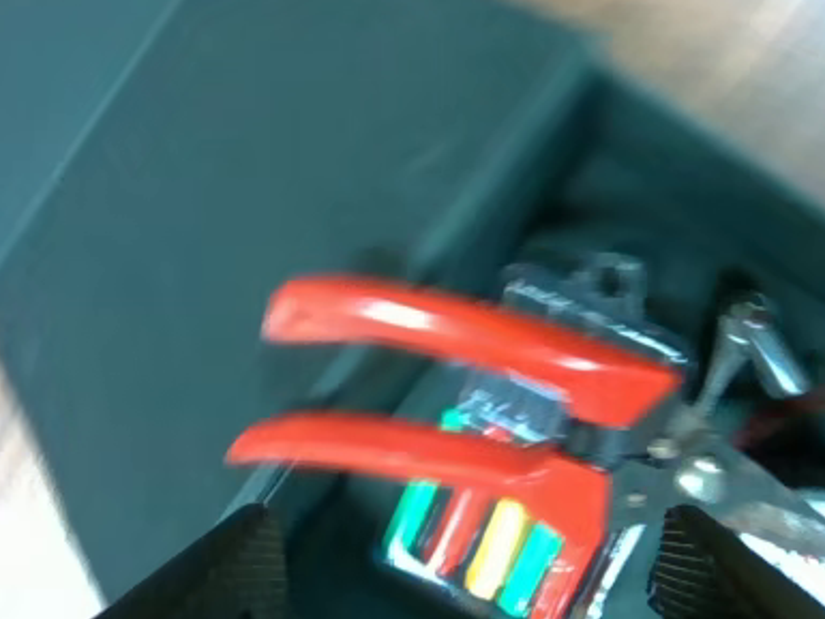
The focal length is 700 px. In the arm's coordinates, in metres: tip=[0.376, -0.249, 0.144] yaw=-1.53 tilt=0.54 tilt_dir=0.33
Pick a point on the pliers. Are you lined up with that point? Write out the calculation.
Pliers: at (643, 459)
Going straight down, the gripper lands at: (523, 450)
Offset right in the image ≈ 0.029 m
Offset up in the image ≈ -0.002 m
Image right, in the arm's axes = (cos(yaw), sin(yaw)) = (cos(-1.53), sin(-1.53)) = (0.041, -0.999)
Image up, in the arm's axes = (-sin(yaw), cos(yaw)) = (0.999, 0.041)
Move = offset right × image right + offset up × image up = 0.029 × (0.041, -0.999) + (-0.002) × (0.999, 0.041) = (-0.001, -0.029) m
Target = tip + move = (0.376, -0.249) + (-0.001, -0.029) = (0.375, -0.278) m
Distance to move = √((-0.001)² + (-0.029)²) = 0.029 m
Lined up (within 0.02 m)? 0.029 ≥ 0.02, so no
